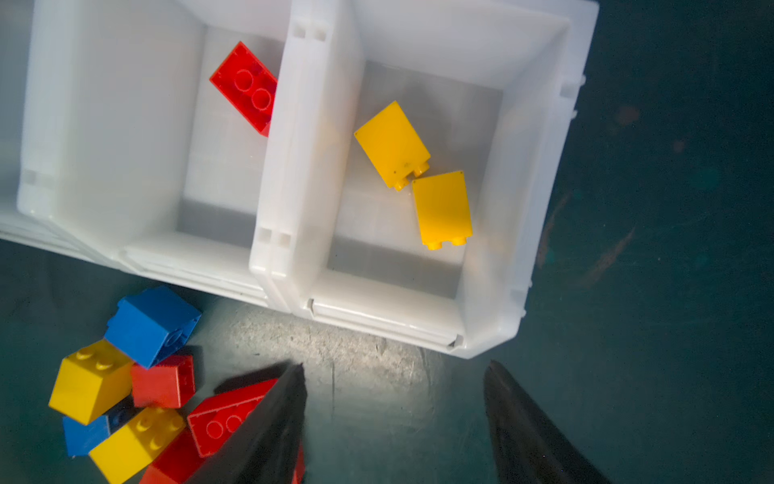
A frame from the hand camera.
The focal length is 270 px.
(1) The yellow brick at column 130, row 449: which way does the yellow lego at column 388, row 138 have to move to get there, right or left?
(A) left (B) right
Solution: A
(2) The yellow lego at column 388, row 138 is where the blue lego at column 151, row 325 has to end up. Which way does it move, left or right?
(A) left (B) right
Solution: B
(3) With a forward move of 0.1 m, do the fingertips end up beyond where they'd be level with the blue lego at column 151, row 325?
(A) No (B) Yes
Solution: B
